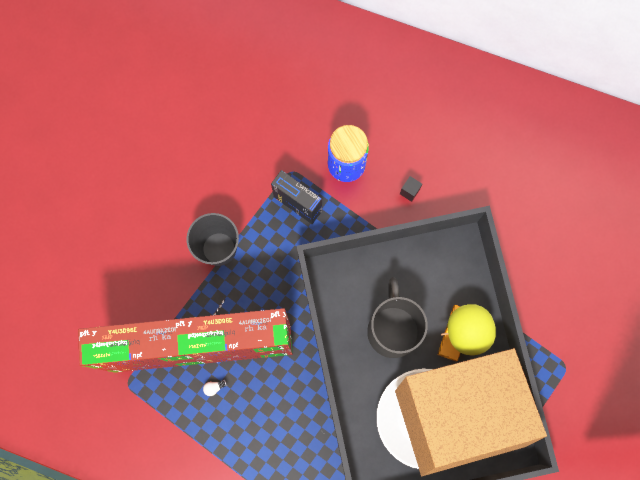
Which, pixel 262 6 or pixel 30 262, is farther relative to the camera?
pixel 262 6

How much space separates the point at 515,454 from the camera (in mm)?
1270

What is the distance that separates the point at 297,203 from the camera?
1273 mm

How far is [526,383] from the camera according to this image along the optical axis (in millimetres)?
1181

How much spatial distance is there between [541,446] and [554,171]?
439 millimetres

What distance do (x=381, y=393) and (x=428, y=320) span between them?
0.135 metres

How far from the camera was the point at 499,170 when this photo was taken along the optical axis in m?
1.364

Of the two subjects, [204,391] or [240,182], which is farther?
[240,182]

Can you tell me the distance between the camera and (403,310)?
131.1 centimetres

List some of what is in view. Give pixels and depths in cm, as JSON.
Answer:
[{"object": "mug", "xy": [397, 325], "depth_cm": 130.6}, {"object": "block", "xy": [410, 188], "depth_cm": 132.0}]

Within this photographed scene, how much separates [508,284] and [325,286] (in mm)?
282

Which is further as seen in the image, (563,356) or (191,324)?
(563,356)

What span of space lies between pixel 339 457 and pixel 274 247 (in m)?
0.341

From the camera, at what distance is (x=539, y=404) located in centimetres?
121.5

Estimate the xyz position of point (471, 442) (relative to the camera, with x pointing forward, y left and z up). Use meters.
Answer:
(1.141, -0.206, -0.276)

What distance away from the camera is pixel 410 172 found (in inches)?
53.68

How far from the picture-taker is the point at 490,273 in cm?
132.6

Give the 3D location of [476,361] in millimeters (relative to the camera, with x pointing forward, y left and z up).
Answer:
(1187, -222, -172)
